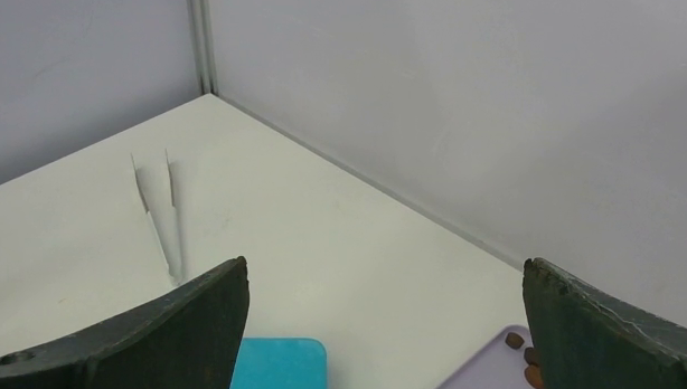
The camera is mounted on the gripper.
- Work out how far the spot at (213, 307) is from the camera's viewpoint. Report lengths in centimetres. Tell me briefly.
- The spot at (213, 307) is at a depth of 12.0 cm.
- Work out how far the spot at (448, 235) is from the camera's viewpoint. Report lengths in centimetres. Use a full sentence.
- The spot at (448, 235) lies at roughly 83.8 cm from the camera.
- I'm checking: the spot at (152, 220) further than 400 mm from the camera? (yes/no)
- yes
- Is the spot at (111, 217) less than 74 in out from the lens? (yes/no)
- yes
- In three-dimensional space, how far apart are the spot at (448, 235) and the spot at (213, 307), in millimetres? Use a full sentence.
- The actual distance between the spot at (448, 235) and the spot at (213, 307) is close to 752 mm.
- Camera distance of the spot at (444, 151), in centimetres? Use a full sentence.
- The camera is separated from the spot at (444, 151) by 81.6 cm.
